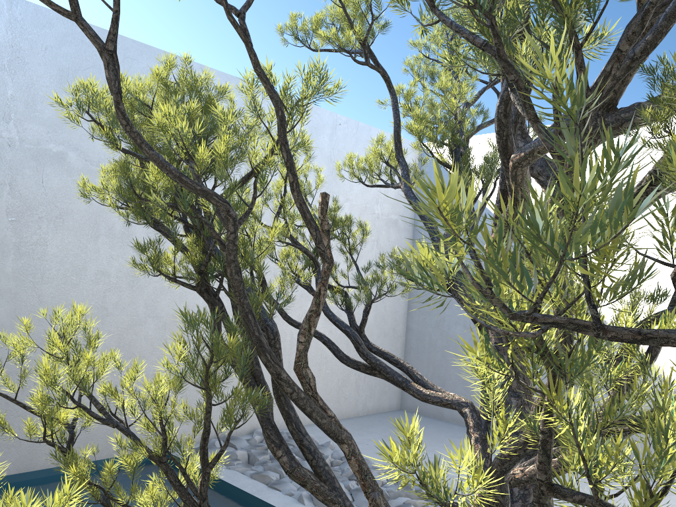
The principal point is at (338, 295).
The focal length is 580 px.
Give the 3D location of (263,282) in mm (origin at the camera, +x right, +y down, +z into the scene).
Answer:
(-244, -43, 1922)

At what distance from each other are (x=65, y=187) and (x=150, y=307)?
3.09ft

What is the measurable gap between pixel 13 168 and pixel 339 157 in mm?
2684

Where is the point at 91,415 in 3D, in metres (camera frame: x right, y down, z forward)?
(-0.46, 0.22, 1.09)

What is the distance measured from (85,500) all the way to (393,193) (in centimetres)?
383

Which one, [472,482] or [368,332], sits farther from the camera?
[368,332]

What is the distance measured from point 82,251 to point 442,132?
2.54m

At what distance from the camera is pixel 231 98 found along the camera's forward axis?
1.60 meters

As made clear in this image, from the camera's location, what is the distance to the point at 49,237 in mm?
3514

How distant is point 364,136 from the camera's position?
5.41m

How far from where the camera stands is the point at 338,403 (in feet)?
17.7

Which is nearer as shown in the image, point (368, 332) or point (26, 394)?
point (26, 394)

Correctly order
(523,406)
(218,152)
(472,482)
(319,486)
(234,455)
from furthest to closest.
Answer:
(234,455)
(523,406)
(319,486)
(218,152)
(472,482)

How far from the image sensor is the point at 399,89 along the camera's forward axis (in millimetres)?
2186

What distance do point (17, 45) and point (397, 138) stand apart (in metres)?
2.59

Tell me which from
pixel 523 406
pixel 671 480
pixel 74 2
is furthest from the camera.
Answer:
pixel 523 406

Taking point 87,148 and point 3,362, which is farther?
point 87,148

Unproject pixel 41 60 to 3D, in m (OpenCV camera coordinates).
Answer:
(-1.73, -1.38, 3.42)

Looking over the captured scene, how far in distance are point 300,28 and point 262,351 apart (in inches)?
61.6

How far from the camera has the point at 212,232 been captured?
3.20ft

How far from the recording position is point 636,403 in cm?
68

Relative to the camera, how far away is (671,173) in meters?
0.39

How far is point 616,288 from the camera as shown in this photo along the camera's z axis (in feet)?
1.39
